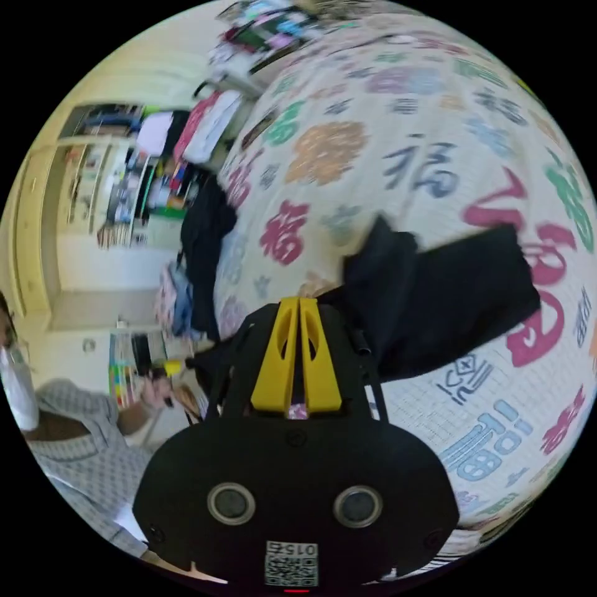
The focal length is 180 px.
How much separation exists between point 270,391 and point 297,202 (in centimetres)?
31.2

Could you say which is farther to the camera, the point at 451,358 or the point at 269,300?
the point at 269,300

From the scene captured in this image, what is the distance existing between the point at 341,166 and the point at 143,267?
2.727 m

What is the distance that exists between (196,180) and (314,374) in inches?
83.02

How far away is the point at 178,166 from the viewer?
114.7 centimetres

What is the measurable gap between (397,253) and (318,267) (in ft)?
0.393

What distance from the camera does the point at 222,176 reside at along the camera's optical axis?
20.69 inches

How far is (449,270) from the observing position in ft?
0.481

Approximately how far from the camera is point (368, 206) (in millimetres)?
207

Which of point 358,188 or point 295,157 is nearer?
point 358,188

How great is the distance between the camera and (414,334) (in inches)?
6.84

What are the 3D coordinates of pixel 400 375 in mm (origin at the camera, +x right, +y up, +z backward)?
(120, -86, -181)

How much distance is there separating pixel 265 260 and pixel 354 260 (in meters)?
0.192

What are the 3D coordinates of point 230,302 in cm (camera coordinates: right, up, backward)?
(-18.2, 0.4, -43.6)

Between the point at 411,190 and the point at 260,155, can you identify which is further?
the point at 260,155

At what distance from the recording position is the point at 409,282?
6.85 inches

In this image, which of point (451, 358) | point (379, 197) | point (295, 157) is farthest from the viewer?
point (295, 157)

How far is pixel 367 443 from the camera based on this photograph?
4.2cm

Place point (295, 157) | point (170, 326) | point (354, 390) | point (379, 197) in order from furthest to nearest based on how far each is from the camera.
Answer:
1. point (170, 326)
2. point (295, 157)
3. point (379, 197)
4. point (354, 390)

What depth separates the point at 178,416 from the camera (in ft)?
3.711

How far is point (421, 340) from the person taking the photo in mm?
169

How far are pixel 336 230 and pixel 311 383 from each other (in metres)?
0.228

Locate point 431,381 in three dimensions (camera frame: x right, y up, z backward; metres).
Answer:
(0.156, -0.092, -0.164)
